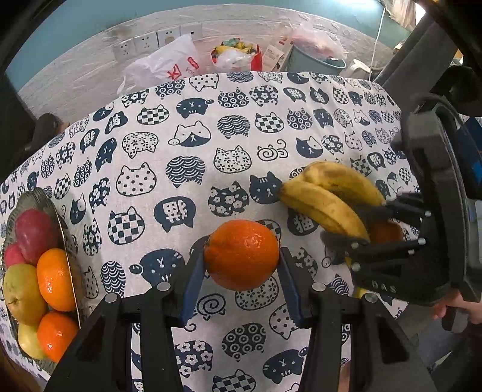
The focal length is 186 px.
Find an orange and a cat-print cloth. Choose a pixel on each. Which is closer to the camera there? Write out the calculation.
Orange: pixel (241, 254), depth: about 9.9 cm
Cat-print cloth: pixel (187, 145), depth: about 19.1 cm
Comparison: 9.9 < 19.1
Answer: orange
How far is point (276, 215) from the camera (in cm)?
18.6
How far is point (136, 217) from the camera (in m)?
0.148
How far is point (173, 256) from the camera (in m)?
0.147
